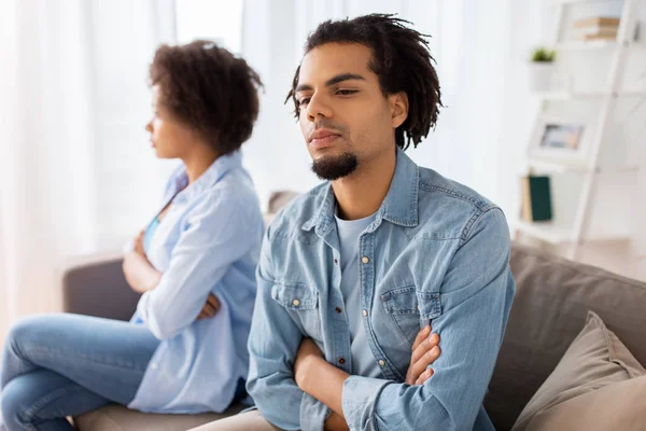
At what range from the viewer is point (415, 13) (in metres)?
3.39

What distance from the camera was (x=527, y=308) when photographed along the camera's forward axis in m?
1.39

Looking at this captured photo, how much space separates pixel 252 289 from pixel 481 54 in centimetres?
239

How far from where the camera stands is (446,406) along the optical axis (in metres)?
1.06

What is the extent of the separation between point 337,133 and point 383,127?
10 cm

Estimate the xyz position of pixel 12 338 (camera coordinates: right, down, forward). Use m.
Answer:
(-0.78, 0.31, 1.69)

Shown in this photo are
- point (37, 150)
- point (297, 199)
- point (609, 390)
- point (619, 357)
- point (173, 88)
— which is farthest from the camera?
point (37, 150)

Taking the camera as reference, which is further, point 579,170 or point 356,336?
point 579,170

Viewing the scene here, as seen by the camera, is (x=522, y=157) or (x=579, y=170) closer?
(x=579, y=170)

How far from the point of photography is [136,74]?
9.08ft

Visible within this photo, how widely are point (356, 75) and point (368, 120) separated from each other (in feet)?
0.28

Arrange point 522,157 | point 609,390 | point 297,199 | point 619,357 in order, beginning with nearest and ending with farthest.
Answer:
point 609,390 < point 619,357 < point 297,199 < point 522,157

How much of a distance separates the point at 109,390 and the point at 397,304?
34.2 inches

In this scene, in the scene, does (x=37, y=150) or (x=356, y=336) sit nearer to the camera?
(x=356, y=336)

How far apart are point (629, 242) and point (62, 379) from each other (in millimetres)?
2622

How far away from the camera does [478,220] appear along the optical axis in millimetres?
1150

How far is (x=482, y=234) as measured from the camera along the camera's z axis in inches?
44.8

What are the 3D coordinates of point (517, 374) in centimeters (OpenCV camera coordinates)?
(40, 32, 136)

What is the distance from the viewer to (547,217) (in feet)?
10.9

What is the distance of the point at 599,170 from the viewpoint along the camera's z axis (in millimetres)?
2949

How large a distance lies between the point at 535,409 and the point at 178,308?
2.78ft

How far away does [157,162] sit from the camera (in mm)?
2869

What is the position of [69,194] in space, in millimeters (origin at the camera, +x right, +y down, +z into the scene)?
(-1020, -84, 2688)
